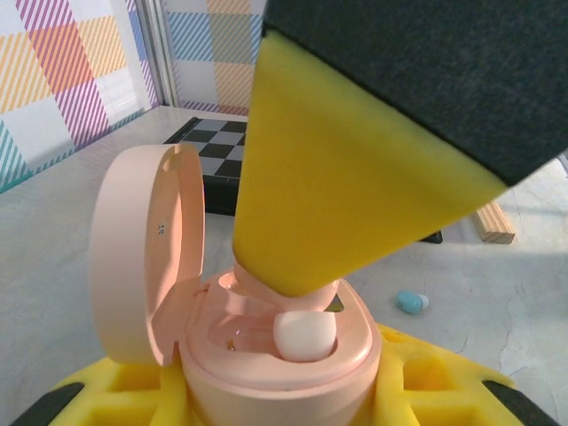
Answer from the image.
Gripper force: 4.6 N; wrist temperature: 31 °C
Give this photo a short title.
Gripper at a Small Case

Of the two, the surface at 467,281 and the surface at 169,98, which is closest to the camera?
surface at 467,281

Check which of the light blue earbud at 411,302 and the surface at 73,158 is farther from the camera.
surface at 73,158

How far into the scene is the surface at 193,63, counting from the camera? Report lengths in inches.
28.6

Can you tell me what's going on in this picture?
A yellow gripper is at an open pale pink case on a grey surface, with a checkered board and a colourful patterned backdrop behind it.

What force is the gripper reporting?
The gripper is reporting a force of 4.6 N.

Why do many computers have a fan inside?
A fan moves air over the hot parts to keep them from overheating.

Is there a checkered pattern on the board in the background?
Yes, it is checkered.

